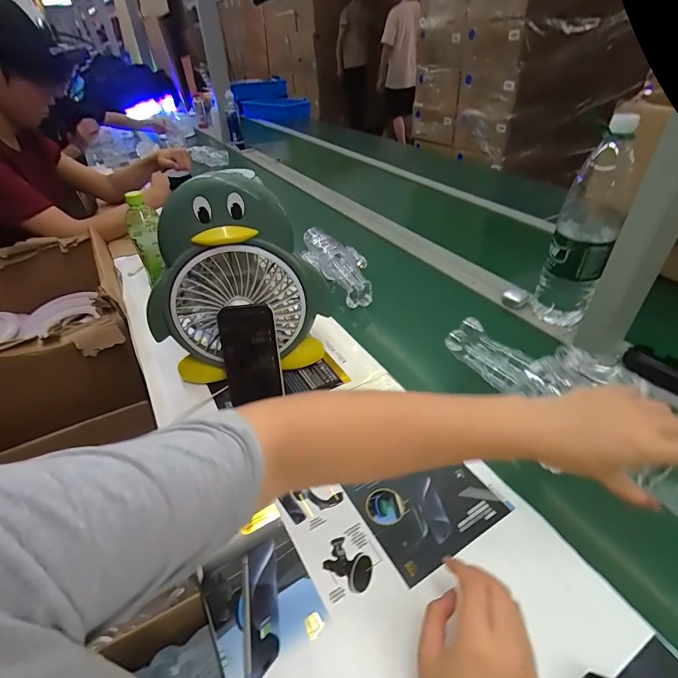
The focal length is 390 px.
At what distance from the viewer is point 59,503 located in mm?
192

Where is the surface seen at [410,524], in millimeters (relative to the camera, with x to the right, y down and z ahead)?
(78, 203, 422)

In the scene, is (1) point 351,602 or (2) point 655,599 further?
(2) point 655,599

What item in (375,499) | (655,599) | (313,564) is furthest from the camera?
(655,599)

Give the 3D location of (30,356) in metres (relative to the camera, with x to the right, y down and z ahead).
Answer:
(-0.550, 0.031, 0.683)

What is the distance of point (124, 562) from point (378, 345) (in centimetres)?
61.3

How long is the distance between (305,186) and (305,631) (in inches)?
57.68

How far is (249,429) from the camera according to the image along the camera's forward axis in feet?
0.914

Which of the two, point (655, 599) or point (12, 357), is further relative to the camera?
point (12, 357)

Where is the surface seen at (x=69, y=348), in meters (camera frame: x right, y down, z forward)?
(-0.500, 0.018, 0.711)

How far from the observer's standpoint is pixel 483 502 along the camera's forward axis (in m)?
0.434

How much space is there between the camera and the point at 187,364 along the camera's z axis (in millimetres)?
603

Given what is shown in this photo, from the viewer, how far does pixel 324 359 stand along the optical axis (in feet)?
2.112

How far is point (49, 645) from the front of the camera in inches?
7.02

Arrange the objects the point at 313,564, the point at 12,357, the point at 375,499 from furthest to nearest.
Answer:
the point at 12,357 > the point at 375,499 > the point at 313,564

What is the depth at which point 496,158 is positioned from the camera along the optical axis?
229.2cm

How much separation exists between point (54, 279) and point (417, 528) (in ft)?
3.570

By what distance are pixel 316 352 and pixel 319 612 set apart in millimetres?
356

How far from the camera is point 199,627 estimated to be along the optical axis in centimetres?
47.0

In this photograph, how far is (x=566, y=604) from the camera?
35.5cm

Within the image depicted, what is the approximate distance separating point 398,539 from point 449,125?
2.637 meters

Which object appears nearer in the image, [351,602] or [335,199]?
[351,602]

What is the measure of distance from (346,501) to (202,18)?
1.568 meters
